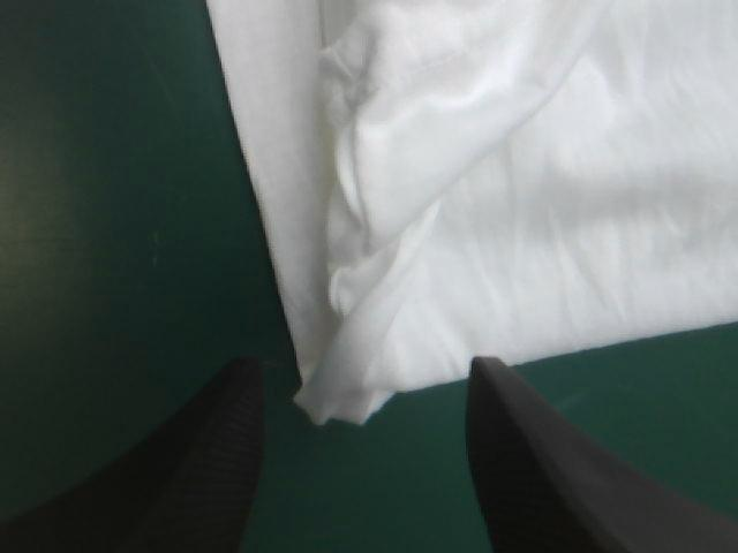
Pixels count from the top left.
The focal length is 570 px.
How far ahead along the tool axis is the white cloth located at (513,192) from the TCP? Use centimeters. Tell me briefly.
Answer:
7 cm from the fingertips.
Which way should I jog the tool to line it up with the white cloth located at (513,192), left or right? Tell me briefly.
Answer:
It's right for the white cloth located at (513,192).
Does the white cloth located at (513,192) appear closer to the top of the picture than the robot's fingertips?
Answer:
Yes.
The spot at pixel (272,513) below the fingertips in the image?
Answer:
Yes.
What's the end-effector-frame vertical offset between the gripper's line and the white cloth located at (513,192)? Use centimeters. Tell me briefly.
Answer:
3 cm up in the tool frame.
